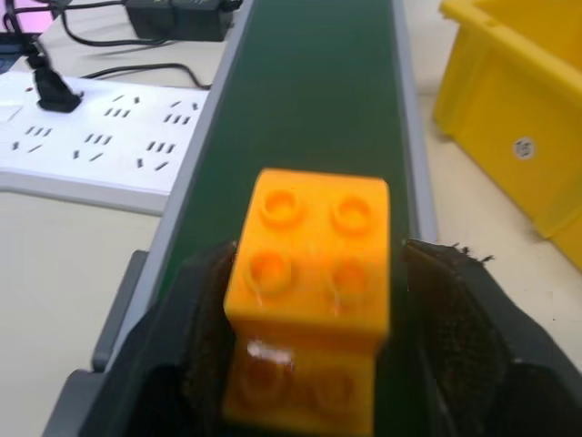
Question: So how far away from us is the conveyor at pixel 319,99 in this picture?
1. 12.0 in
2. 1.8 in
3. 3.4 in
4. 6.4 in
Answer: 4.

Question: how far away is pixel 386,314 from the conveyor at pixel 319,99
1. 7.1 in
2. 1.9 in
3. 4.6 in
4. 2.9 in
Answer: 3.

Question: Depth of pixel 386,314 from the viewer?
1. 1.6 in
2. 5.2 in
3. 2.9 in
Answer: 3.

